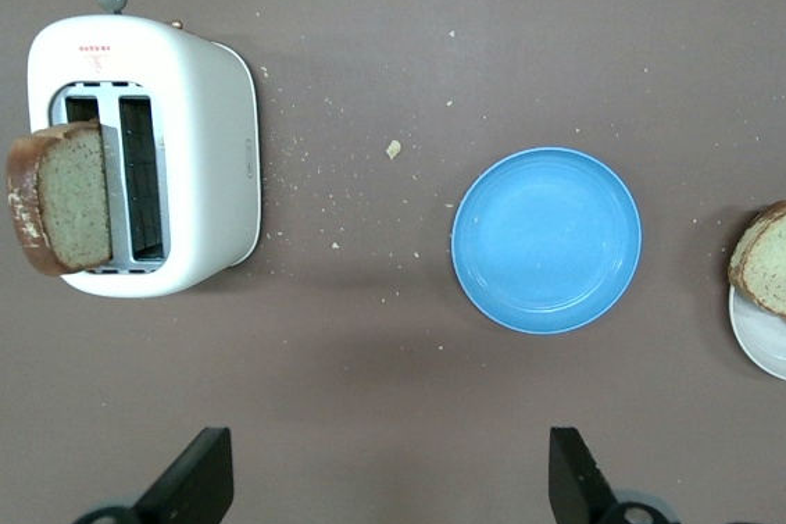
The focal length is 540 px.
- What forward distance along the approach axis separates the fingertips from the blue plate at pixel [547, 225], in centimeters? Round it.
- 42 cm from the fingertips.
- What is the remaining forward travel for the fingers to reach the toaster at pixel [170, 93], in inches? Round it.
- 10 in ahead.
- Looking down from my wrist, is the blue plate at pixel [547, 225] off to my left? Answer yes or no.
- no
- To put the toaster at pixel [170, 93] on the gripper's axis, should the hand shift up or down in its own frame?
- Move up.
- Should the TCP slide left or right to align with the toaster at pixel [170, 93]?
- left
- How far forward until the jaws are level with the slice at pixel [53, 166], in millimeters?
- I'd say 205 mm.
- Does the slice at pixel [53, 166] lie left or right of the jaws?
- For the slice at pixel [53, 166], it's left.
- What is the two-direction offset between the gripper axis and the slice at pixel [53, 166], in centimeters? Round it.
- Shift 24 cm to the left and 9 cm up.
